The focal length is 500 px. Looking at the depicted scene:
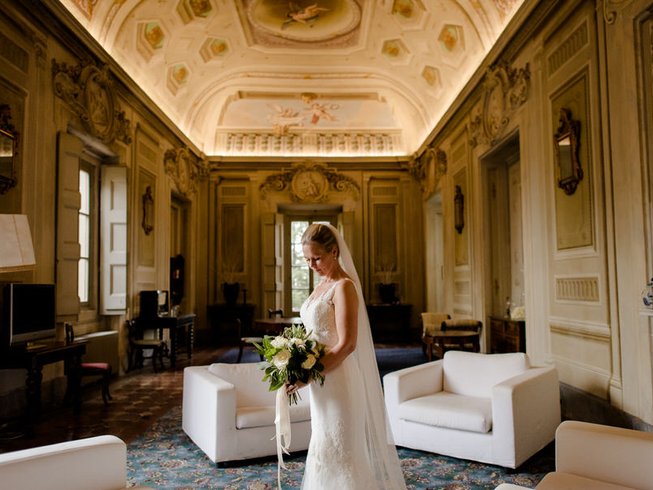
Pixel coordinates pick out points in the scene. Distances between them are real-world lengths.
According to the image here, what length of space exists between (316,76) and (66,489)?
9671 millimetres

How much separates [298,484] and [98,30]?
6.06 meters

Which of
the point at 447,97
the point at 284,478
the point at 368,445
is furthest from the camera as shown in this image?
the point at 447,97

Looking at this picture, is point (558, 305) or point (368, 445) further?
point (558, 305)

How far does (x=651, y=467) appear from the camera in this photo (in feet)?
7.02

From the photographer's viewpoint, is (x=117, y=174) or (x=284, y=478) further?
(x=117, y=174)

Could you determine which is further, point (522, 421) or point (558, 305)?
point (558, 305)

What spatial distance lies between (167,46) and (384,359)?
6265 mm

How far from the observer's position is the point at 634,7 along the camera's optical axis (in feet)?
12.5

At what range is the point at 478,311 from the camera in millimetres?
7646

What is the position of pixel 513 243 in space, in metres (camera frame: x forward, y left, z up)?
(7.38, -2.73, 0.02)

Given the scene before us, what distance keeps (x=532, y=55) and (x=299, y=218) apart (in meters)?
7.53

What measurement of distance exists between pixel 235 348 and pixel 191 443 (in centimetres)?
625

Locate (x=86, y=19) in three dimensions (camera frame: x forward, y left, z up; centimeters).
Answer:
(616, 297, 279)

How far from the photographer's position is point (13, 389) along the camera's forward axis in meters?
4.66

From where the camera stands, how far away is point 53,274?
17.8 ft

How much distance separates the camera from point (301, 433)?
3.73 meters

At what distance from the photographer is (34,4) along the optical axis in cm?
503

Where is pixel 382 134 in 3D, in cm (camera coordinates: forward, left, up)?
(1213, -136, 266)

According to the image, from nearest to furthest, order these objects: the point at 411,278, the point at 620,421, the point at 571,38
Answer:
the point at 620,421 < the point at 571,38 < the point at 411,278

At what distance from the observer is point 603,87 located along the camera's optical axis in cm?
422

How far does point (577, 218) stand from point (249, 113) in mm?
8668

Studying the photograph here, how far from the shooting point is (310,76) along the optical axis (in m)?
10.5
